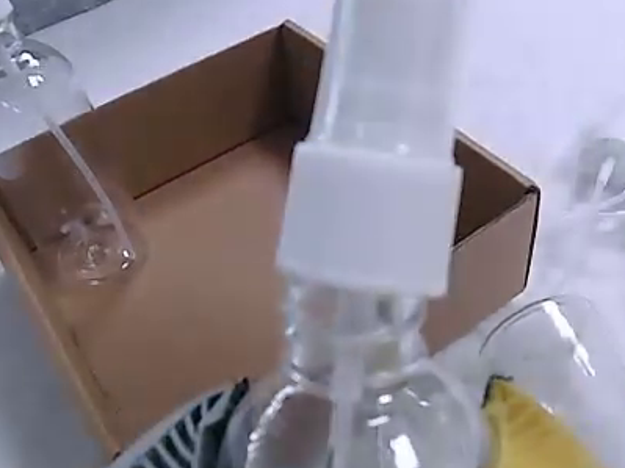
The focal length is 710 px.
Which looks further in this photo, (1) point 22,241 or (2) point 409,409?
(1) point 22,241

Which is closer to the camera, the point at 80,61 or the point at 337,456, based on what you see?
the point at 337,456

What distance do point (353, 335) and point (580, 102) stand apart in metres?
0.293

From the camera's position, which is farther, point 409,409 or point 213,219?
point 213,219

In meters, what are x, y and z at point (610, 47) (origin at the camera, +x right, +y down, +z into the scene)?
(0.159, -0.099, 0.380)

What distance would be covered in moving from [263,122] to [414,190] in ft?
0.847

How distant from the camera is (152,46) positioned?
42.1 cm

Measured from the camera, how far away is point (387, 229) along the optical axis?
0.304 ft

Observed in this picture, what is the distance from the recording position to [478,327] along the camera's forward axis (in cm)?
26.4

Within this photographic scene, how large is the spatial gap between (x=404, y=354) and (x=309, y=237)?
0.95 inches

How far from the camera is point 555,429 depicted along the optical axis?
0.110 metres

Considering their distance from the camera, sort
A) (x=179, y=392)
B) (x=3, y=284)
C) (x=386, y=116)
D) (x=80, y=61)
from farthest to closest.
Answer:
(x=80, y=61), (x=3, y=284), (x=179, y=392), (x=386, y=116)

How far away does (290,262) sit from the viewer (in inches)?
3.77

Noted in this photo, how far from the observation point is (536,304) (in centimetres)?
26.8

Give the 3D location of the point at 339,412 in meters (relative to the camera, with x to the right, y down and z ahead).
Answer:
(0.004, 0.026, 0.101)

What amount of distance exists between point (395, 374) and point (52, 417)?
0.193m

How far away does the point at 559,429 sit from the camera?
0.110 metres

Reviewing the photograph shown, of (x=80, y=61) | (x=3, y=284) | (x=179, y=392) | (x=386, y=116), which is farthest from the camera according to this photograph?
(x=80, y=61)

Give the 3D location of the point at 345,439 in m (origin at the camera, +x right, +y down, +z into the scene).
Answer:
(0.005, 0.030, 0.101)

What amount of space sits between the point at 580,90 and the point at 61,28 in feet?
0.990

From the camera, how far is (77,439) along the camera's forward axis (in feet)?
0.818

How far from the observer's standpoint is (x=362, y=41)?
9.6 cm

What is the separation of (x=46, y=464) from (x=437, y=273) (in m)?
0.199
